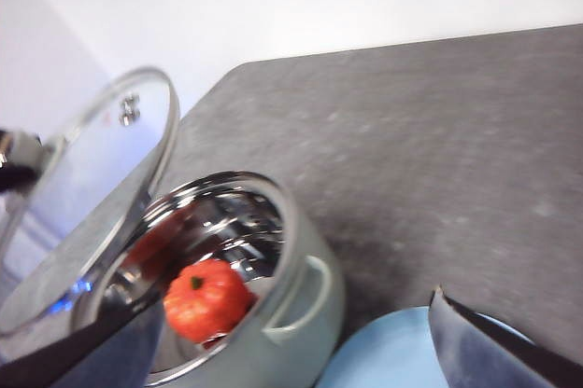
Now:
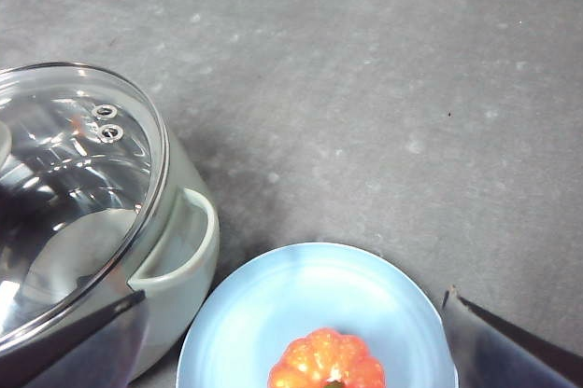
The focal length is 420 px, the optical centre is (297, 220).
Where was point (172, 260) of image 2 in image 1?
[297, 314]
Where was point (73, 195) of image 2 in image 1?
[233, 266]
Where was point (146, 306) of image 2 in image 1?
on the gripper
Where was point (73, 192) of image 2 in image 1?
[233, 264]
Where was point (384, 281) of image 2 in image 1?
hidden
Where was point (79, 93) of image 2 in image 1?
[238, 188]
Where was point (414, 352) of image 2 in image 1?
out of view
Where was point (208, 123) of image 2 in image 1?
[341, 202]
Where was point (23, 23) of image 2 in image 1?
[207, 139]
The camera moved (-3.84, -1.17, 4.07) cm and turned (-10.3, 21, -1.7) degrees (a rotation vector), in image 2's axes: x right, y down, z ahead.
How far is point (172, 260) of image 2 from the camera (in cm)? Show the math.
Same point in image 1: (297, 314)
Lens distortion: small
Without the rotation = (297, 314) rotated by (10.3, -21, 1.7) degrees = (136, 238)
Disparity in x = 136 - 172 = -36 px
Pixels from centre = 136 - 297 = -161 px
Depth = (focal length × move right - pixels from centre × move ahead) / disparity = (420 × (-3.84) - (-161) × 4.07) / (-36) = (-1612.8 - (-655.27)) / (-36) = -957.53 / (-36) = 26.6 cm
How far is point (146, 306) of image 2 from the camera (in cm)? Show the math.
Same point in image 1: it moves with the camera, so can't triangulate
Depth by eye ≈ 12.2 cm
